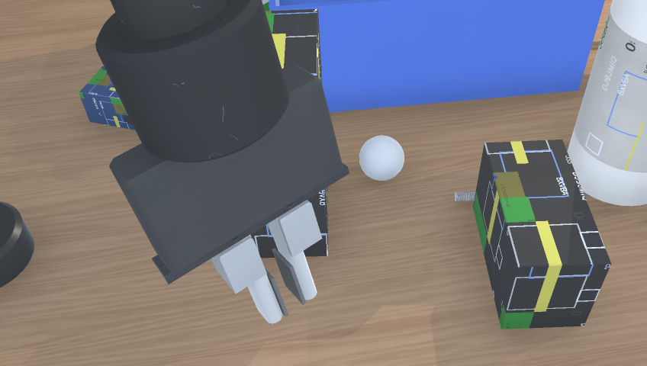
Question: Planning a pinch grasp on the ball located at x=381, y=158: how wide is it? Measure in cm.
Answer: Around 3.8 centimetres.

Question: From the image, estimate how long the box located at x=538, y=235 really is. Measure in cm.
Answer: Around 14.0 centimetres.

Question: What is the depth value of the box located at x=538, y=235? Measure in cm.
Answer: Around 44.6 centimetres.

Question: how far away is the ball located at x=381, y=158 from the camera in this shot
Measure in cm.
Answer: Around 56.5 centimetres.

